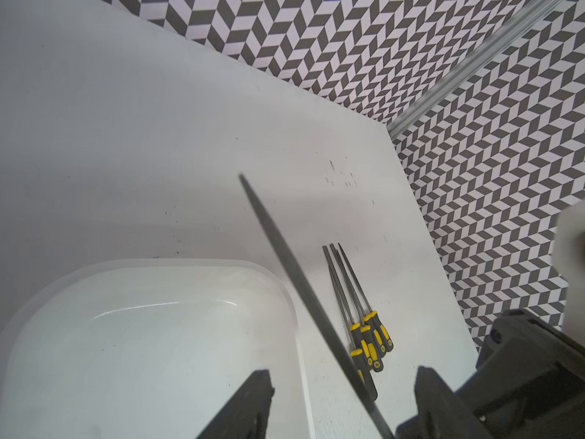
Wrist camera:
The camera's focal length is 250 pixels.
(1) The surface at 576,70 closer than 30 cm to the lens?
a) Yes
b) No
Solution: b
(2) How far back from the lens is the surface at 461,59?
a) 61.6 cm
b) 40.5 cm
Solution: a
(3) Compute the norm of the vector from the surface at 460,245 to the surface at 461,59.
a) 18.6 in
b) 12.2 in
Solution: a
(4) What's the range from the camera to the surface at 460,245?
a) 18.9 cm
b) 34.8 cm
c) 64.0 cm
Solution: c
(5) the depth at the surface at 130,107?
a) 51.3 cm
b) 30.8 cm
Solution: b
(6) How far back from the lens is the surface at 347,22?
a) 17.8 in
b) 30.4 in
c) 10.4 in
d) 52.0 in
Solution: a
